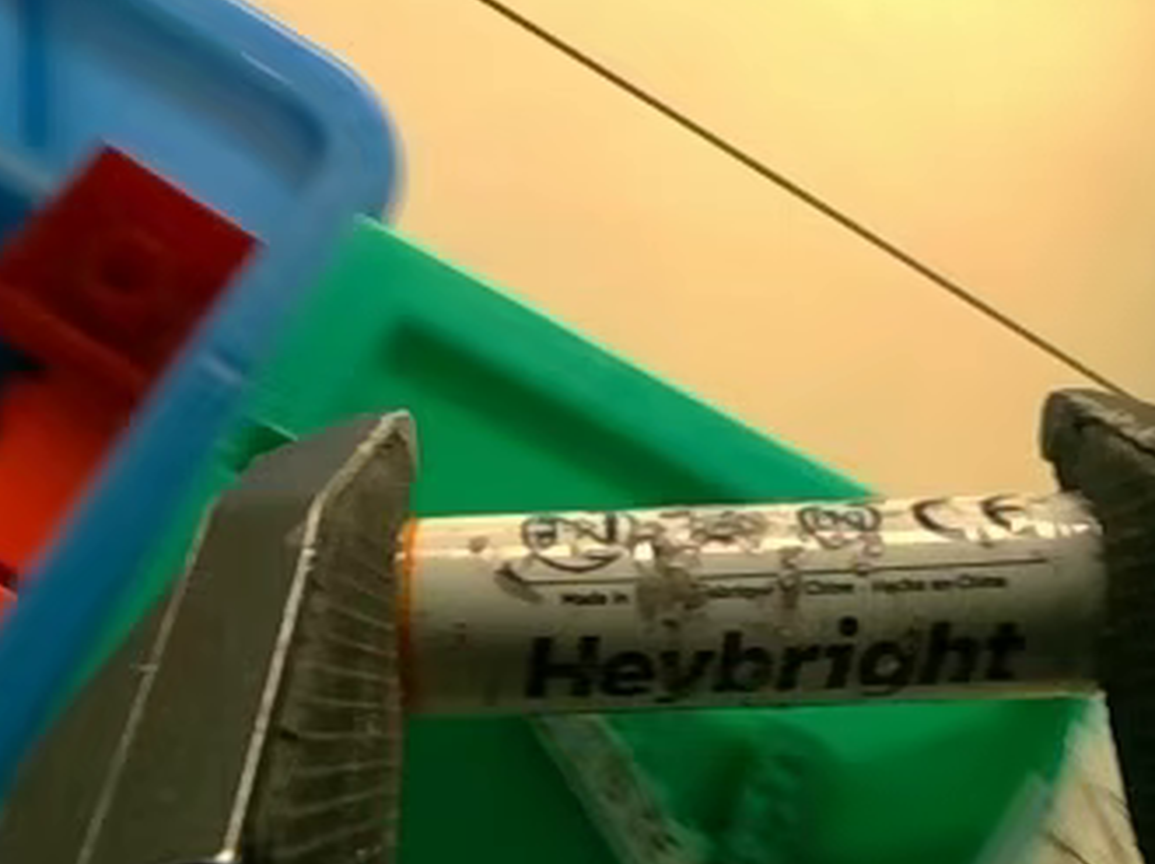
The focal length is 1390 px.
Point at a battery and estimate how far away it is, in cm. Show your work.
Pixel: (750, 606)
Edge pixels: (408, 619), (1101, 592)
Apparent size = sqrt((1101 - 408)**2 + (619 - 592)**2) = 694 px
Real size ~ 4.7 cm
Distance from the camera = focal length * real size / apparent size = 1390 * 4.7 / 694 = 9.4 cm
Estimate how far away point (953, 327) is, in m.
0.287
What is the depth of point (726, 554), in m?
0.095
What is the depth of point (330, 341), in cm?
16.4
